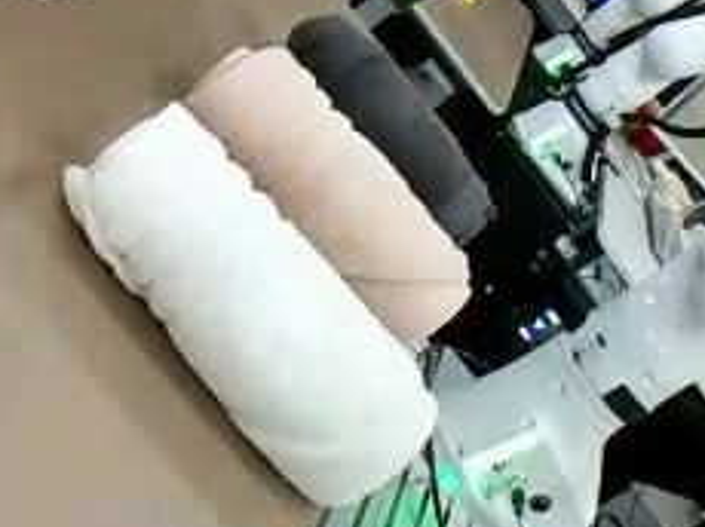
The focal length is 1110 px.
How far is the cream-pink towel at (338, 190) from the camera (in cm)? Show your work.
Real span: about 21.0 cm
Opposite edges: (223, 65), (453, 316)
Span in pixels = sqrt((453 - 223)^2 + (316 - 65)^2) = 340 px
Distance = focal length * real span / span in pixels = 1110 * 21.0 / 340 = 68.6 cm
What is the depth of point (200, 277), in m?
0.497
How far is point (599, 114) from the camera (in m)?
2.185
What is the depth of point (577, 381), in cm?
103.2
